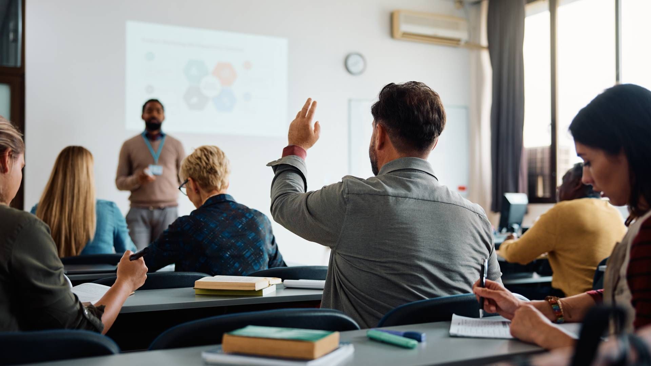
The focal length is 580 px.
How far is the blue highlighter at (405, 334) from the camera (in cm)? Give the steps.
Edges: (378, 329), (421, 342)
Real size ≈ 9.8 cm
Size in pixels = √((421 - 378)² + (342 - 329)²) = 45 px
Depth = focal length · real size / size in pixels = 580 · 9.8 / 45 = 126.3 cm
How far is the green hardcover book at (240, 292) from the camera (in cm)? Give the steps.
Edges: (195, 293), (276, 289)
Real size ≈ 28.4 cm
Size in pixels = √((276 - 195)² + (293 - 289)²) = 81 px
Depth = focal length · real size / size in pixels = 580 · 28.4 / 81 = 203.4 cm
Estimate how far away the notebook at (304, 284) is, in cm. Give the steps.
Edges: (282, 283), (324, 285)
Real size ≈ 16.1 cm
Size in pixels = √((324 - 282)² + (285 - 283)²) = 42 px
Depth = focal length · real size / size in pixels = 580 · 16.1 / 42 = 222.3 cm
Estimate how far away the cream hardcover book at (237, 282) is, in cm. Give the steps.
Edges: (195, 281), (280, 283)
Real size ≈ 29.2 cm
Size in pixels = √((280 - 195)² + (283 - 281)²) = 85 px
Depth = focal length · real size / size in pixels = 580 · 29.2 / 85 = 199.2 cm
